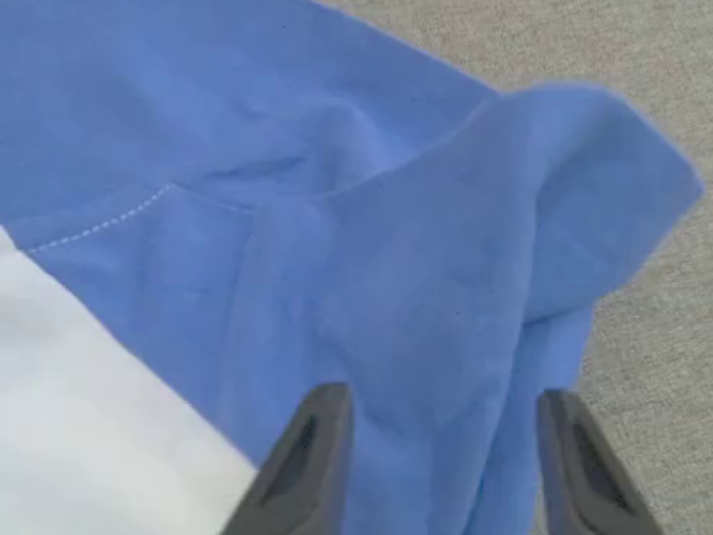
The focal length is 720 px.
Measured from the camera, the spot at x=678, y=107 is 202 millimeters away.
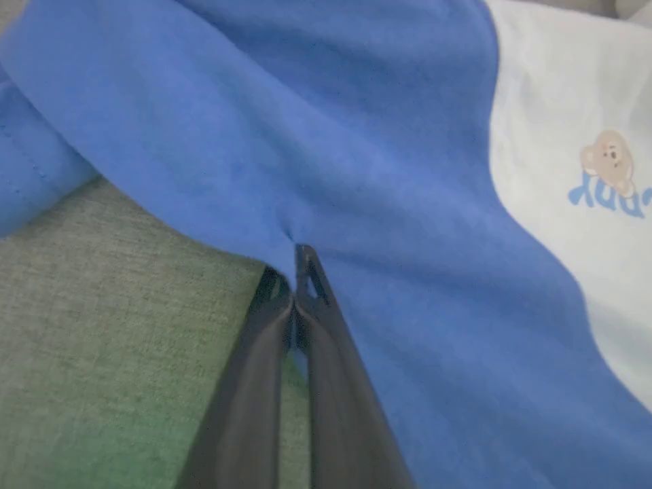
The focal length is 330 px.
Measured from the camera, the spot at x=34, y=238 is 98 millimeters away.
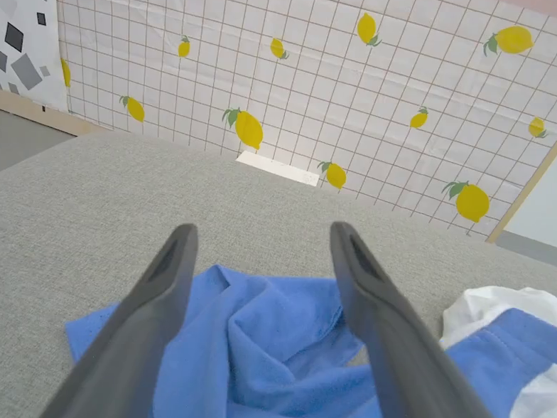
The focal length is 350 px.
Measured from the camera, the spot at x=307, y=148 is 937 millimeters away.
